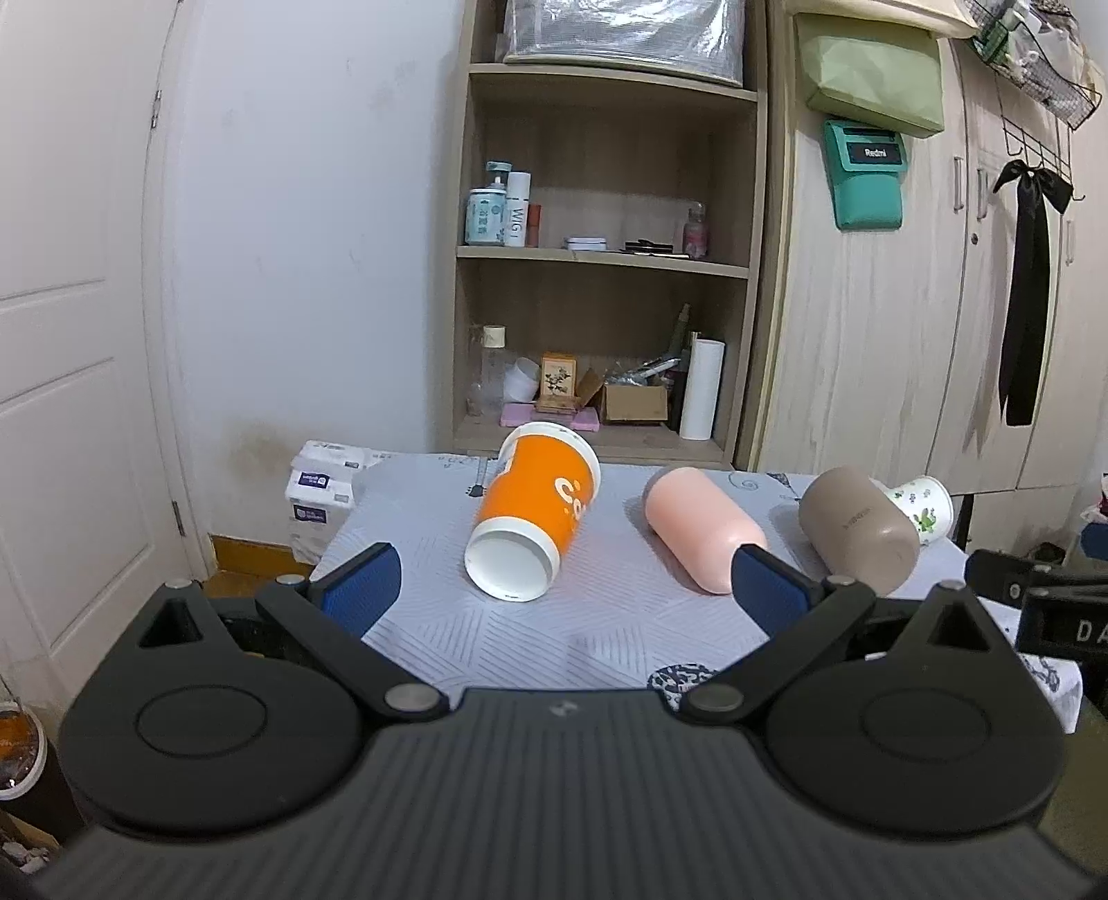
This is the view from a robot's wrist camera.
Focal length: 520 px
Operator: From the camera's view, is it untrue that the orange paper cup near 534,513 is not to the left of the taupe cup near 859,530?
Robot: yes
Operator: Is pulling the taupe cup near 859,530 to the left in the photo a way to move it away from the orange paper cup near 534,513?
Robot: no
